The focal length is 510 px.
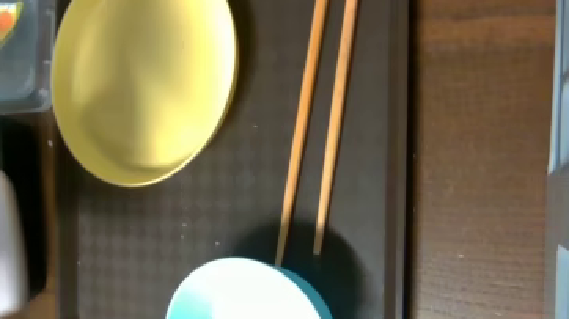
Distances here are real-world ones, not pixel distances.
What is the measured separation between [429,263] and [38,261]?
0.343m

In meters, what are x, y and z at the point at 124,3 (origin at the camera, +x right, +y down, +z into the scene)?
(-0.129, -0.125, 0.411)

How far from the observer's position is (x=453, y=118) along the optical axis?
313mm

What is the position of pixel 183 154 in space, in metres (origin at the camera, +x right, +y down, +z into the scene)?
(-0.078, -0.003, 0.386)

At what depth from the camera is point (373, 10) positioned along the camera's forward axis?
0.333 m

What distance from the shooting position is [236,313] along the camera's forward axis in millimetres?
353

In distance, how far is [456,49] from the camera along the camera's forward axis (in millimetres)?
315

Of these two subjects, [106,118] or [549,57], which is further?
[106,118]

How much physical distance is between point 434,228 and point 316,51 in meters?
0.135

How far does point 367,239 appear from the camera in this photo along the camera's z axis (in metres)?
0.326

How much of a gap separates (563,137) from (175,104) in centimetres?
26.0

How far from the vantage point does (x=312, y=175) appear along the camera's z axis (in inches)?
13.53

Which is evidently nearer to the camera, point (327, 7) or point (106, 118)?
point (327, 7)

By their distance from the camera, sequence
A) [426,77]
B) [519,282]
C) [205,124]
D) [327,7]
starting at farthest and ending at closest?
[205,124] → [327,7] → [426,77] → [519,282]

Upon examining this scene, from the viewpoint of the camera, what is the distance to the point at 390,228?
12.63 inches

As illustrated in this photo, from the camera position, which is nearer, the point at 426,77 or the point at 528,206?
the point at 528,206

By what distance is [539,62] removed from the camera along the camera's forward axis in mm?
297

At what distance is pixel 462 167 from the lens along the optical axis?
30.9 cm

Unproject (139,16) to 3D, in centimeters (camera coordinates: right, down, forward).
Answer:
(-11.6, -11.4, 40.6)

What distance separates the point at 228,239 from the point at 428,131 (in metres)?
0.154

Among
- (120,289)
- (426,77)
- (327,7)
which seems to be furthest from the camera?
(120,289)

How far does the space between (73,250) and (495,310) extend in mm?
337

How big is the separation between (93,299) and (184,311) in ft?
0.433
